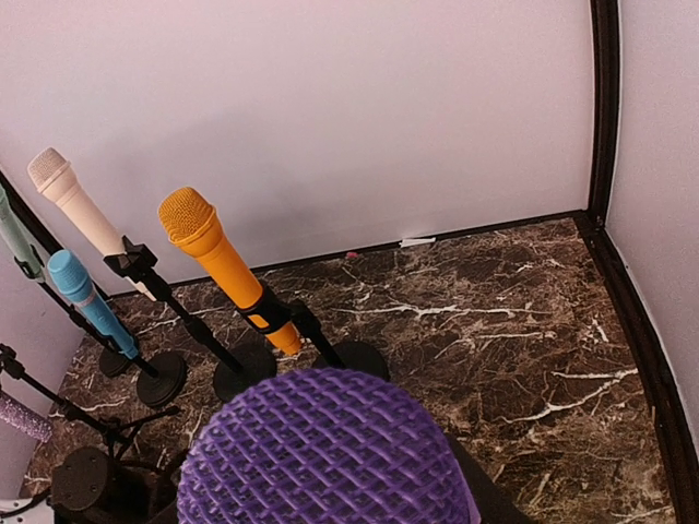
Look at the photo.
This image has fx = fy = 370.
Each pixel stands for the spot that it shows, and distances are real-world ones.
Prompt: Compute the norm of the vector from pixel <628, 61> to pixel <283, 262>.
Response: 692 mm

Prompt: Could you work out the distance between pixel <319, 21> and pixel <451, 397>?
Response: 508 mm

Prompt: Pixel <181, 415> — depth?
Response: 535 mm

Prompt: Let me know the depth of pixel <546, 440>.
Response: 344 mm

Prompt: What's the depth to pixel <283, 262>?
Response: 744 mm

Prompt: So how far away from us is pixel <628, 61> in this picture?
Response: 344 mm

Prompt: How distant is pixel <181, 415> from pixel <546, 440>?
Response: 525 mm

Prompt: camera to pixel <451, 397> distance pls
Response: 426 mm

